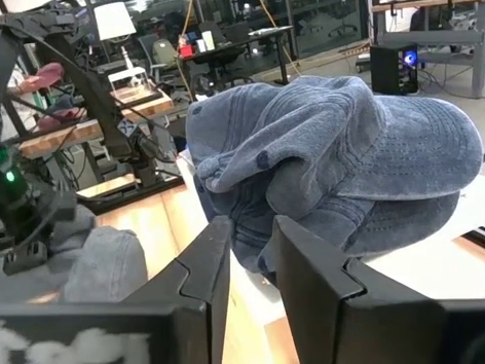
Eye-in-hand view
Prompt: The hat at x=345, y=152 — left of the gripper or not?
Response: no

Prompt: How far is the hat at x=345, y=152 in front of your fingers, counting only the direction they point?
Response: 84 millimeters ahead.

